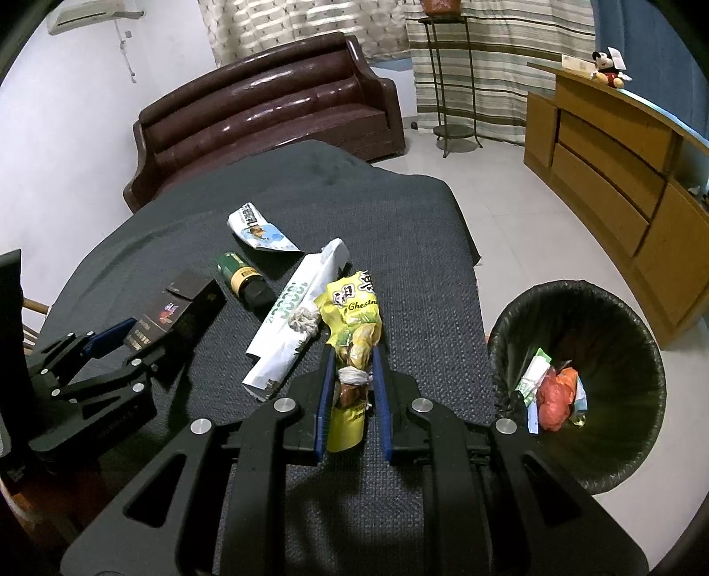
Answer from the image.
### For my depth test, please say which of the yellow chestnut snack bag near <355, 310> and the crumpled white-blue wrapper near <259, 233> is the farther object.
The crumpled white-blue wrapper, I'd say.

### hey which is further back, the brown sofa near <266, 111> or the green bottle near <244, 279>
The brown sofa is further.

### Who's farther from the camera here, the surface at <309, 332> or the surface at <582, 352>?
The more distant is the surface at <582, 352>.

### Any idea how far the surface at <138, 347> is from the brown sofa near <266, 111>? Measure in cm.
My estimate is 193 cm.

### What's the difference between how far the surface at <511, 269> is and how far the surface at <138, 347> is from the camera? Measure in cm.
Just about 72 cm.

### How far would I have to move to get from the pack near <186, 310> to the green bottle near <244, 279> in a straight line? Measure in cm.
About 5 cm.

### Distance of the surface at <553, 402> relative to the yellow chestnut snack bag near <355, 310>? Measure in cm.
Roughly 30 cm.

